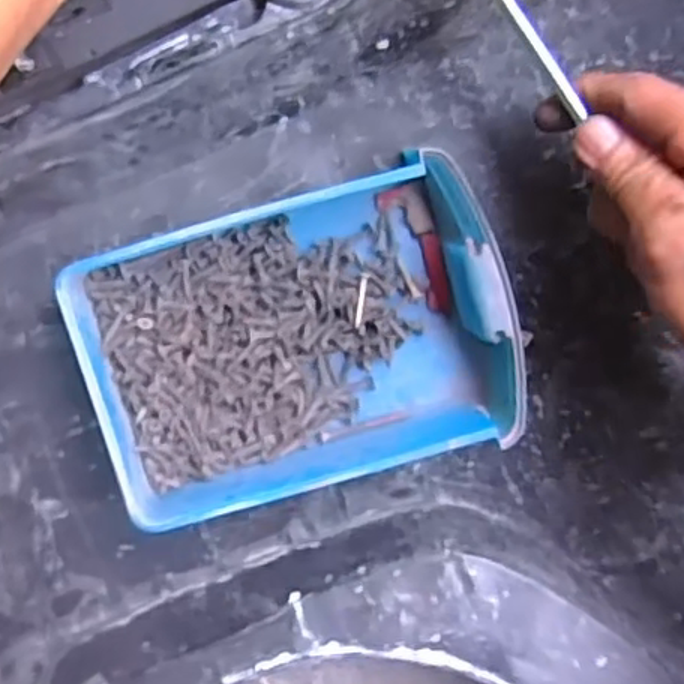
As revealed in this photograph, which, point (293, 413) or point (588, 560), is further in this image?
point (588, 560)

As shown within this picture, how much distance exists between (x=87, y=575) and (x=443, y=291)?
0.235 m

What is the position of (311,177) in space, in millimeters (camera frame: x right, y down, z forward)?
(-16, -80, 405)

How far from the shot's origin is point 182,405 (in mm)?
398

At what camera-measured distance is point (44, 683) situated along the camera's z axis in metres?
0.434

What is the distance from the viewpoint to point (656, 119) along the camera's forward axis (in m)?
0.327

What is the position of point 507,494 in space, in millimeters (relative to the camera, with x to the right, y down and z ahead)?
(84, 78, 459)

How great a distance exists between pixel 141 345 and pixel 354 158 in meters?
0.136

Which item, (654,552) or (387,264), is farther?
(654,552)

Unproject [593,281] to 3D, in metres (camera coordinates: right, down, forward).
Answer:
(0.120, -0.031, 0.425)

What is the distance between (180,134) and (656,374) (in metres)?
0.263

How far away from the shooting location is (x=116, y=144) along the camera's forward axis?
37.8 cm

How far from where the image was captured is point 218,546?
1.465 feet

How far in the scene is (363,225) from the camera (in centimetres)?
39.7

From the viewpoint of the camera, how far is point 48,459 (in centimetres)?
41.3

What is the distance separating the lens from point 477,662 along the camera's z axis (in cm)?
41.6

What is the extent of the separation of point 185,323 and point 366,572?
151 millimetres

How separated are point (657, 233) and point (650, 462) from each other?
0.171 meters

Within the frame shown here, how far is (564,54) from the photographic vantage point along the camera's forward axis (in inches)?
15.35

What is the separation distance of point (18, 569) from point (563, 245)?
0.319 m

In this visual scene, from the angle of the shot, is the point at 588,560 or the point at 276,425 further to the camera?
the point at 588,560
